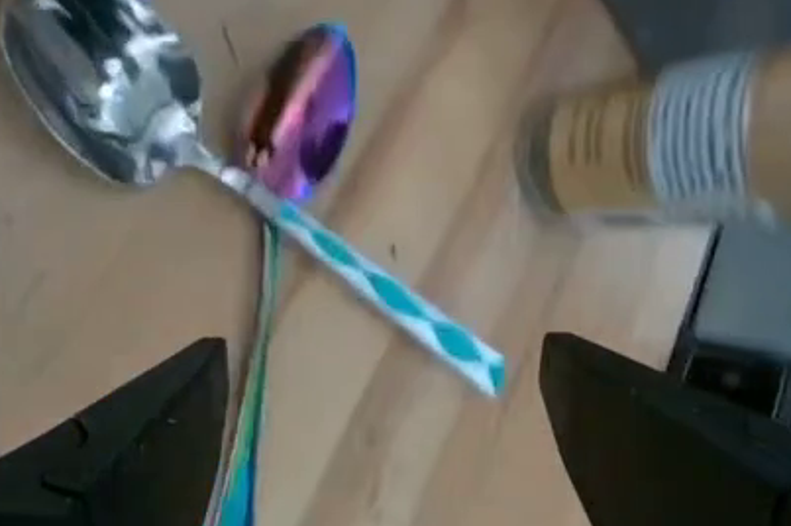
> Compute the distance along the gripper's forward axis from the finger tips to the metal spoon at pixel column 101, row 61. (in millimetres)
roughly 43 millimetres
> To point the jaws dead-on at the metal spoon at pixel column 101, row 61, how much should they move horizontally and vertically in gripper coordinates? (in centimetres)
left: 5.7 centimetres / up: 4.6 centimetres
